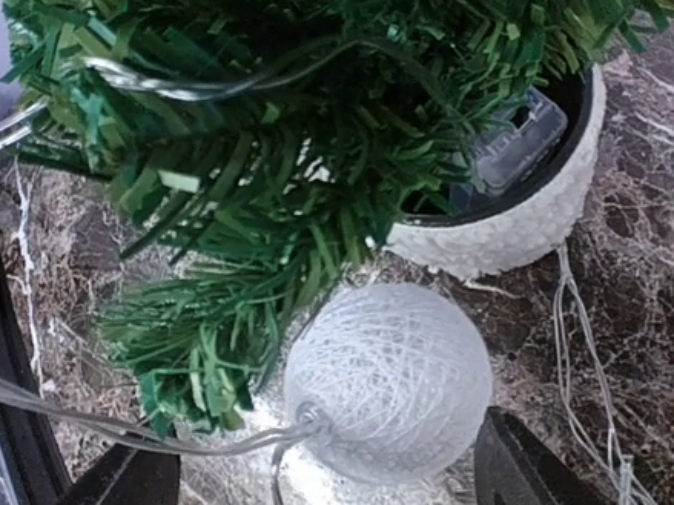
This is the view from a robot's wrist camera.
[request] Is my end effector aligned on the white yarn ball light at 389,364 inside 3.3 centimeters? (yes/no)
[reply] Yes
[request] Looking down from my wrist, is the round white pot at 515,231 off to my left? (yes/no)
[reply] No
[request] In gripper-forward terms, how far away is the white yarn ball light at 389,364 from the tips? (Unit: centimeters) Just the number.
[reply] 2.4
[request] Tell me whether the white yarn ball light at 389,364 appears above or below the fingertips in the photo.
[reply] Above
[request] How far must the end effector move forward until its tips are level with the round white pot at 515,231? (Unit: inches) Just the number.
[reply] 2.7
